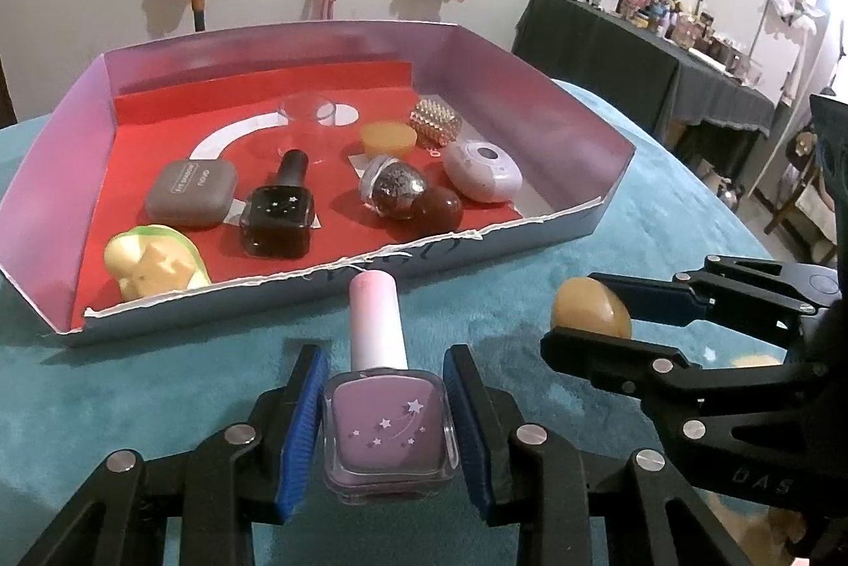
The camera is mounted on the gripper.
What's the minimum gripper opening that fits around the black polish bottle at (279,222)? I need it in cm. Format: JSON

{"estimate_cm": 3.3}

Range to the plush teal table cover at (59,425)? I need it in cm. Format: JSON

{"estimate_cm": 11.8}

